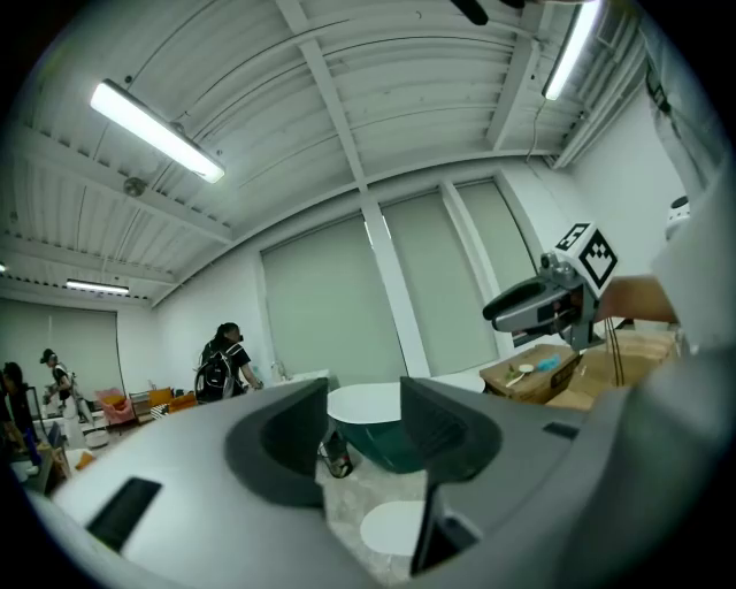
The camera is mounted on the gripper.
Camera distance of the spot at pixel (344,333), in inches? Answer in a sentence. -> In this image, the depth of the spot at pixel (344,333) is roughly 78.2in.
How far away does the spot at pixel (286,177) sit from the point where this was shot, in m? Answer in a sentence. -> The spot at pixel (286,177) has a depth from the camera of 1.619m.
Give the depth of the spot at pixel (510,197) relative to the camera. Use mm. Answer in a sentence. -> The distance between the lens and the spot at pixel (510,197) is 1854mm.
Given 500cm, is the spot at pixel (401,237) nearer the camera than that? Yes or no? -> yes
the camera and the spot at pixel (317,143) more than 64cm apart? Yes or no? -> yes
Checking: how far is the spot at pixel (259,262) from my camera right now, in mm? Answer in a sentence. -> The spot at pixel (259,262) lies at roughly 2311mm from the camera.
